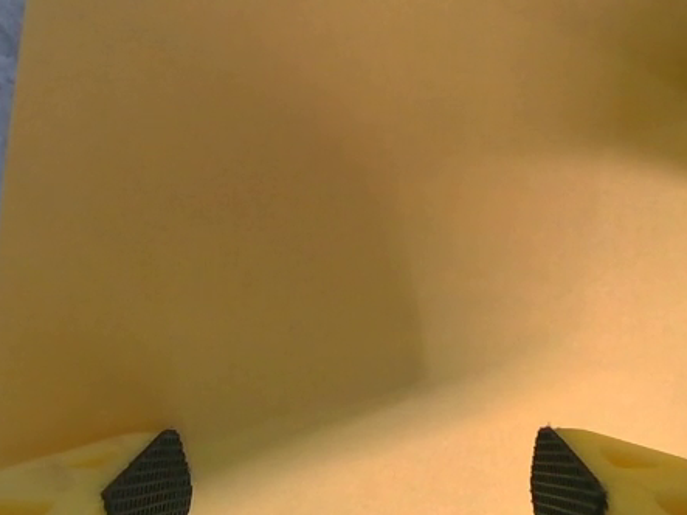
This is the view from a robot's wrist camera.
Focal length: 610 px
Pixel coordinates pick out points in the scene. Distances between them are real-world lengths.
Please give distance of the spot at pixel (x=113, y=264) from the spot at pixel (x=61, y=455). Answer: The distance from the spot at pixel (x=113, y=264) to the spot at pixel (x=61, y=455) is 1.0 inches.
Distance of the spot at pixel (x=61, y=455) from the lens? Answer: From the lens, the spot at pixel (x=61, y=455) is about 3.2 inches away.
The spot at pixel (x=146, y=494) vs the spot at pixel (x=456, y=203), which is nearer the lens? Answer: Of the spot at pixel (x=146, y=494) and the spot at pixel (x=456, y=203), the one in front from the camera's view is the spot at pixel (x=146, y=494).
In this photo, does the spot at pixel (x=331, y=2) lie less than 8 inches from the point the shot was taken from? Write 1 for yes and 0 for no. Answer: 1
